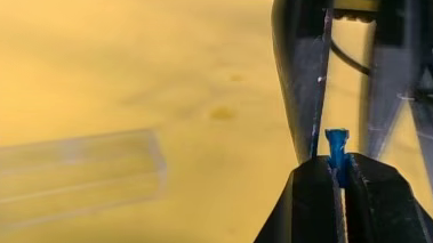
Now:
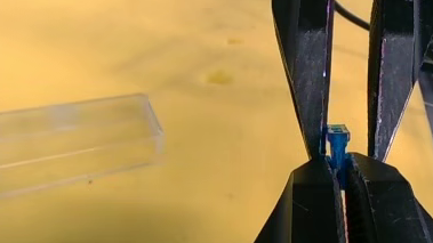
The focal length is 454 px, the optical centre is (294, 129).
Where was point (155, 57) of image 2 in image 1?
[161, 93]
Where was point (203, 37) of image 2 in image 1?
[207, 73]
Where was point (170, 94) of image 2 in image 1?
[174, 129]
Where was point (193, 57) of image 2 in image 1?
[197, 93]
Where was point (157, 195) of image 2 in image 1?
[159, 229]
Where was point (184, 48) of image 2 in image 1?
[188, 84]
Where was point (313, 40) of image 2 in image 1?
moved
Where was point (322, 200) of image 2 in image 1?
on the gripper
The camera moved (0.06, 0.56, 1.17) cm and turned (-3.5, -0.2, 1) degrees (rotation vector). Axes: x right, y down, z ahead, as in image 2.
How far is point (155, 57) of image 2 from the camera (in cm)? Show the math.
Match in image 1: (161, 93)
Lens distortion: small
Corrected for the turn = (161, 93) rotated by (3.5, 0.2, -1) degrees = (161, 67)
Parallax in y = 67 − 57 = 10 px
Pixels from centre = 67 − 129 = -62 px
Depth = (focal length × move down − pixels from centre × move ahead) / parallax = (454 × 0.56 − (-62) × 1.17) / 10 = (254.24 − (-72.54)) / 10 = 326.78 / 10 = 32.7 cm
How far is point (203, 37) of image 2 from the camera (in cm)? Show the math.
Match in image 1: (207, 73)
Lens distortion: small
Corrected for the turn = (207, 73) rotated by (3.5, 0.2, -1) degrees = (207, 46)
Parallax in y = 46 − 37 = 9 px, too small to triangulate
Depth by eye ≈ 35.2 cm
